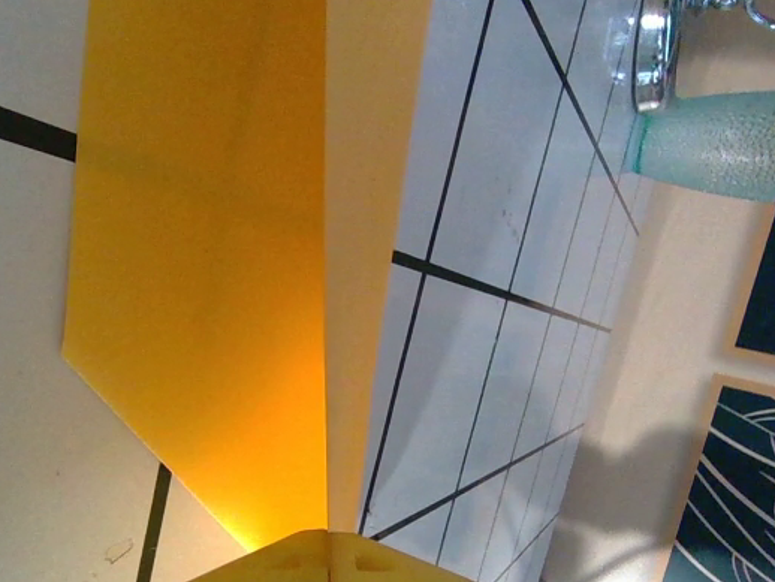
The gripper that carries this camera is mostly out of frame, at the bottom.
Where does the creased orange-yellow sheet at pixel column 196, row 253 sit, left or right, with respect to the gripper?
Left
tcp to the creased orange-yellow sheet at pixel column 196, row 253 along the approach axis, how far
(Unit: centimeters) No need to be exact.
4 centimeters
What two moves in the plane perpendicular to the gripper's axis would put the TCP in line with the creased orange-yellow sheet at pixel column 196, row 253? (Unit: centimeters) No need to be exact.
2 centimeters to the left, then 4 centimeters up
